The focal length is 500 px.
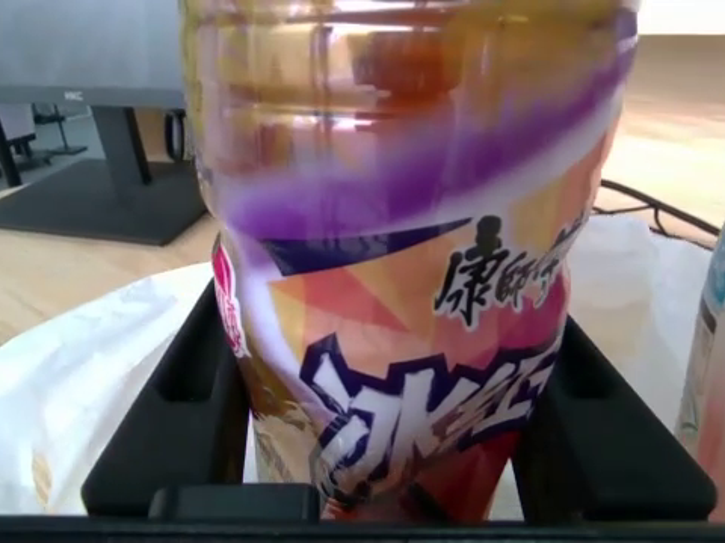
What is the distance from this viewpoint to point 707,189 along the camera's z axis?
372 mm

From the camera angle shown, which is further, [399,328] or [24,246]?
[24,246]

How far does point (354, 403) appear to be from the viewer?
72mm

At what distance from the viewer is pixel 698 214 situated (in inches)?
15.01

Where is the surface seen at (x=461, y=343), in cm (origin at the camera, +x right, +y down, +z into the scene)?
(1.3, 1.0, 6.9)

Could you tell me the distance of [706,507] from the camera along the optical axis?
6.6 centimetres

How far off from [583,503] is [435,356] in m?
0.028

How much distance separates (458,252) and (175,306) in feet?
0.456

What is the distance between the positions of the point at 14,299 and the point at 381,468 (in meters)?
0.366

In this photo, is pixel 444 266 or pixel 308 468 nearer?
pixel 444 266

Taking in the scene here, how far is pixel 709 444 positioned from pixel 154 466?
89 mm

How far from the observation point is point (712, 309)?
0.283ft

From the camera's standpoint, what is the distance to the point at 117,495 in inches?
2.49

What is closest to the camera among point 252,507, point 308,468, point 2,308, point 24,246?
point 252,507

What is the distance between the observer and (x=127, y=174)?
1.595ft

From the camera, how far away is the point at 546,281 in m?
0.071

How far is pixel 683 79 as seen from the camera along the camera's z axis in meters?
0.349

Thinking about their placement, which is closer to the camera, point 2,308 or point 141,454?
point 141,454

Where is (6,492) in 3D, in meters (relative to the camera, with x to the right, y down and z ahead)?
(-0.102, 0.063, 0.134)

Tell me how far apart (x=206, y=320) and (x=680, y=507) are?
0.081 m

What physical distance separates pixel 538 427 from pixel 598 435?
11mm

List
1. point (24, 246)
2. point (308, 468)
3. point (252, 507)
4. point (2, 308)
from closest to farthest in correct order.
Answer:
point (252, 507) → point (308, 468) → point (2, 308) → point (24, 246)

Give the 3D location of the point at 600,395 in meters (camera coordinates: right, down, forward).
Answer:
(0.039, 0.021, 0.084)
